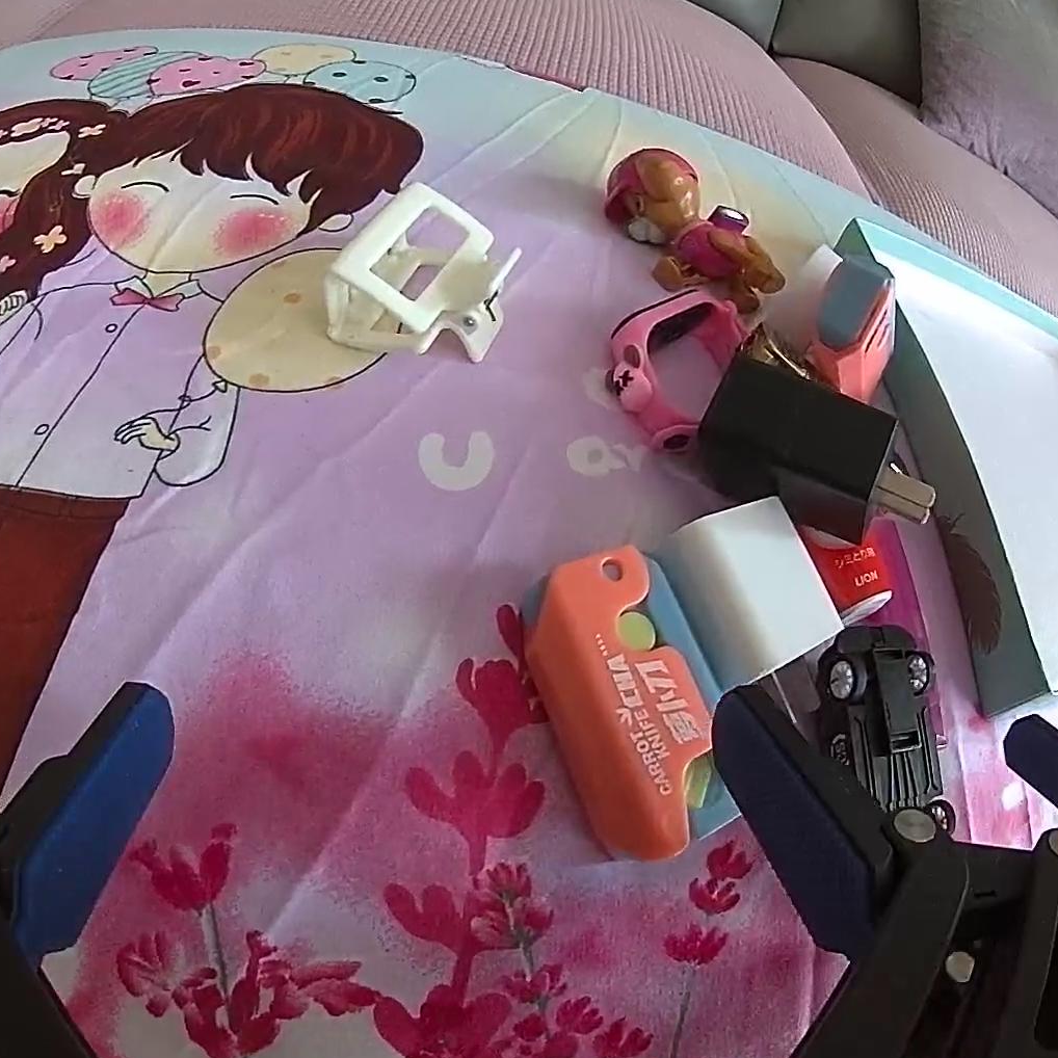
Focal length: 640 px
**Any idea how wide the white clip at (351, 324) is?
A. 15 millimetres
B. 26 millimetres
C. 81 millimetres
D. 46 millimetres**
D. 46 millimetres

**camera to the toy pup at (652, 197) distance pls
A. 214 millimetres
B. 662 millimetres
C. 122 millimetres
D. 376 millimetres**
A. 214 millimetres

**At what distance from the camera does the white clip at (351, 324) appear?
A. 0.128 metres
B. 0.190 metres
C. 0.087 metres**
B. 0.190 metres

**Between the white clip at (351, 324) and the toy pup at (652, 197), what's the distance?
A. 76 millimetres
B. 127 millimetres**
B. 127 millimetres

